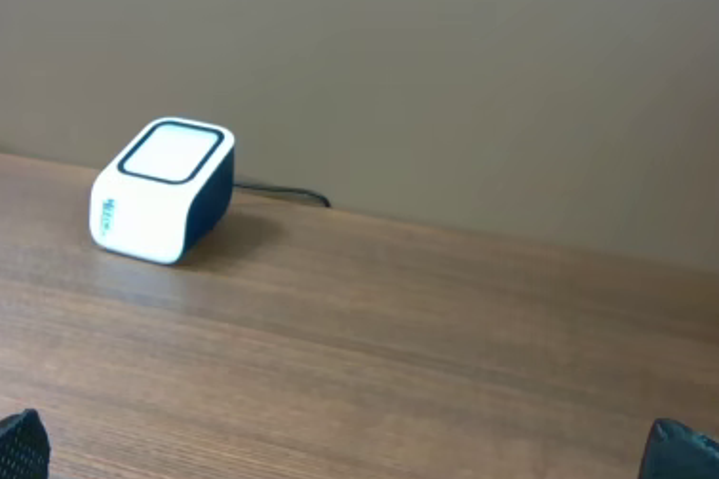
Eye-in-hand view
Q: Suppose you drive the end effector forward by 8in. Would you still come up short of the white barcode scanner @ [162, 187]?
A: Yes.
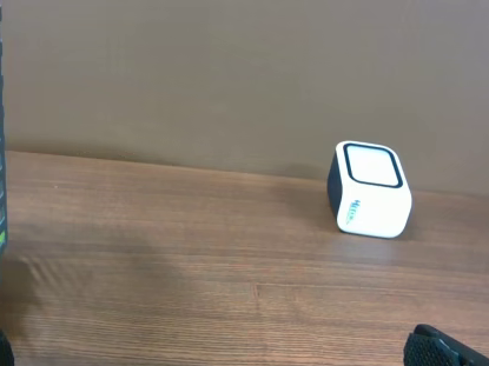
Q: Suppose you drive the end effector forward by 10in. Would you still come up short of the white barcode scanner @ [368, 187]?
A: Yes.
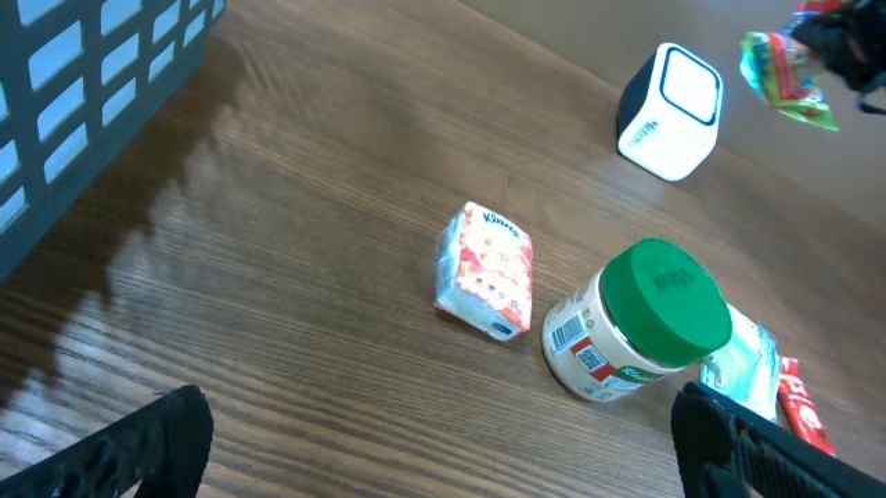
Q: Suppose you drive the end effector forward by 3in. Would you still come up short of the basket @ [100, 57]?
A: Yes.
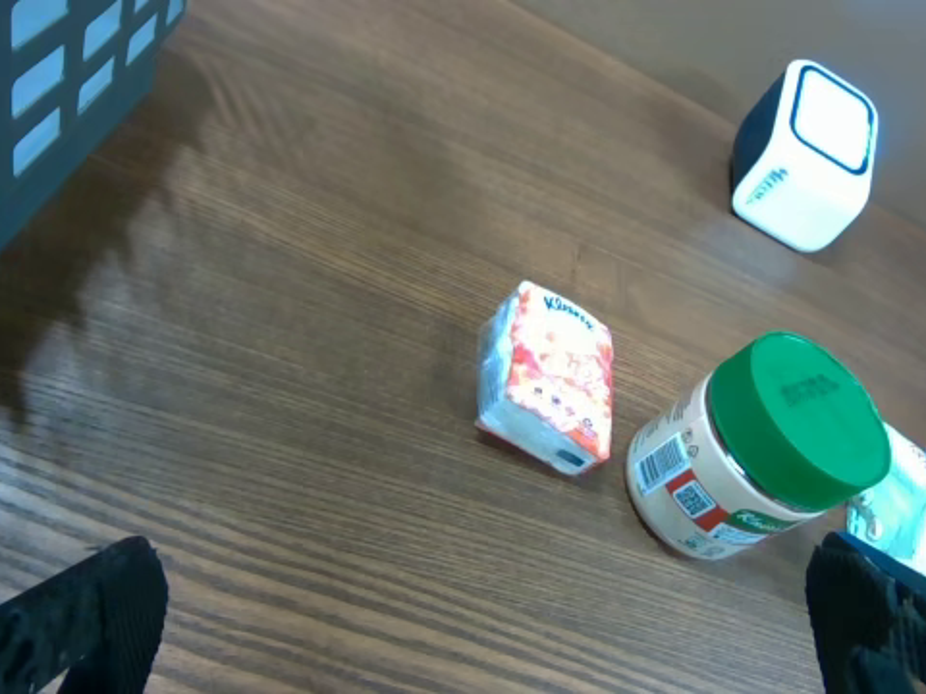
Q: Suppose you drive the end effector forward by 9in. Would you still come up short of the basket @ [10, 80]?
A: No.
